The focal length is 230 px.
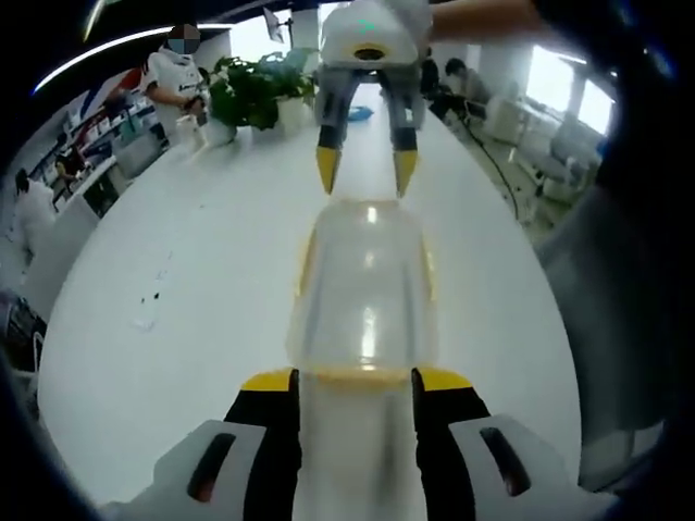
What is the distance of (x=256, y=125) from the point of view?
53.7 centimetres

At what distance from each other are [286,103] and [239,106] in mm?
130

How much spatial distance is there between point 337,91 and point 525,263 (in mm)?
337

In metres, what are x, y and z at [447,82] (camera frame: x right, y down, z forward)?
(1.343, -2.448, 2.226)

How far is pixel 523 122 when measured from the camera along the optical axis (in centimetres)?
200.1

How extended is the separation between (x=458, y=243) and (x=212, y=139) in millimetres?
771

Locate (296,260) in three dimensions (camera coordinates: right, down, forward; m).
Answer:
(-0.065, 0.000, 0.288)

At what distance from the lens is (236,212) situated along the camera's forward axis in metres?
0.361

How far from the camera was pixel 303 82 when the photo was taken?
20.32 inches

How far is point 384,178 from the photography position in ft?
1.341

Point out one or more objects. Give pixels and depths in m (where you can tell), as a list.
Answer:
- clear plastic container [365, 288]
- white table [164, 283]: 0.268 m

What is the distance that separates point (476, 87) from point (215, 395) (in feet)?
12.795

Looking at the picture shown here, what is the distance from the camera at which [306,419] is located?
16.9 centimetres

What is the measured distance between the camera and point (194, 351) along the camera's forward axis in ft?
0.677

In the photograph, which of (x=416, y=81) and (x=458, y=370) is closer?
(x=416, y=81)

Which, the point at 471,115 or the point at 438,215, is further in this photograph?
the point at 471,115

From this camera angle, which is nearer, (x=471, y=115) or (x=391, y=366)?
(x=391, y=366)

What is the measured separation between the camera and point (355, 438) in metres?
0.157
